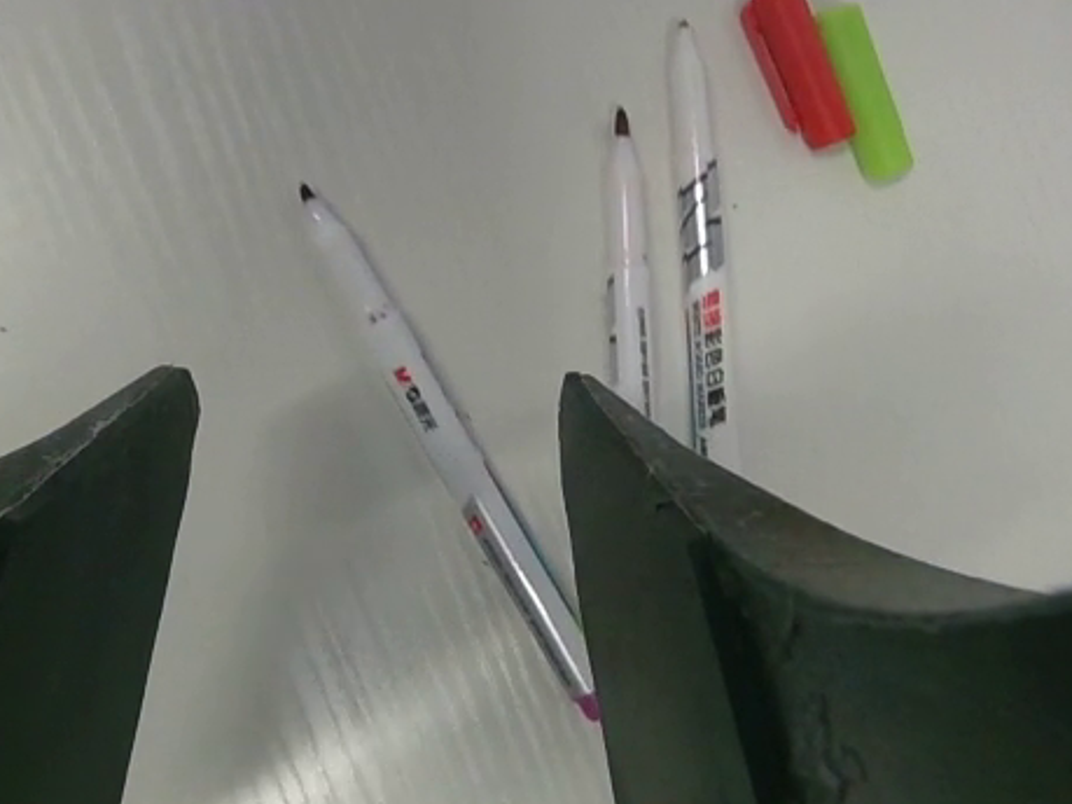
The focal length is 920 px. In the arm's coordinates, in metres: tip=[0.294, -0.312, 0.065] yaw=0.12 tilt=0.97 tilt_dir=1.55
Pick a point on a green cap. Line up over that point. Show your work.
Green cap: at (879, 148)
Spot straight below the gripper: (379, 390)
Gap right in the picture ~ 0.116 m
Gap up in the picture ~ 0.055 m
Picture right, in the arm's axes = (cos(yaw), sin(yaw)) = (cos(0.12), sin(0.12)) = (0.993, 0.120)
Picture up, in the arm's axes = (-sin(yaw), cos(yaw)) = (-0.120, 0.993)
Move = gap right * picture right + gap up * picture up = 0.116 * (0.993, 0.120) + 0.055 * (-0.120, 0.993) = (0.109, 0.069) m
Target = tip + move = (0.294, -0.312) + (0.109, 0.069) = (0.403, -0.243) m
Distance to move = sqrt(0.109**2 + 0.069**2) = 0.129 m
Lined up to begin with (within 0.02 m)? 0.129 >= 0.02, so no
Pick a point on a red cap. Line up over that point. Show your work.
Red cap: at (781, 31)
Spot straight below the gripper: (379, 390)
Gap right in the picture ~ 0.091 m
Gap up in the picture ~ 0.082 m
Picture right, in the arm's axes = (cos(yaw), sin(yaw)) = (cos(0.12), sin(0.12)) = (0.993, 0.120)
Picture up, in the arm's axes = (-sin(yaw), cos(yaw)) = (-0.120, 0.993)
Move = gap right * picture right + gap up * picture up = 0.091 * (0.993, 0.120) + 0.082 * (-0.120, 0.993) = (0.081, 0.092) m
Target = tip + move = (0.294, -0.312) + (0.081, 0.092) = (0.375, -0.220) m
Distance to move = sqrt(0.081**2 + 0.092**2) = 0.123 m
Lined up to begin with (within 0.02 m)? 0.123 >= 0.02, so no
